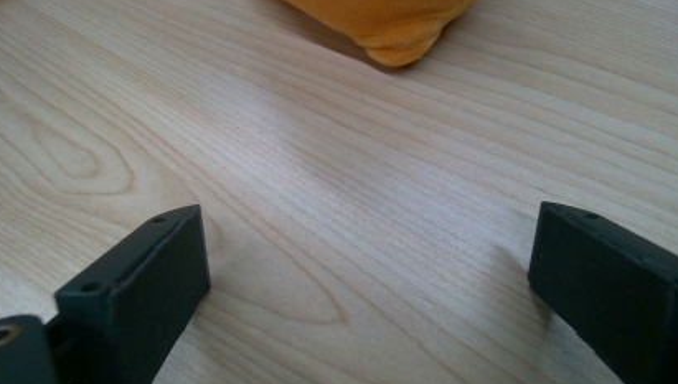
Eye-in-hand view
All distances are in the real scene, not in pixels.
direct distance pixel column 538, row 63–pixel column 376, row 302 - 12 centimetres.
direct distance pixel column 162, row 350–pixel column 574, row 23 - 19 centimetres.
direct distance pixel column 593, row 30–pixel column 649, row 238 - 10 centimetres.
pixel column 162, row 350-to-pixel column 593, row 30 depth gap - 9 centimetres.
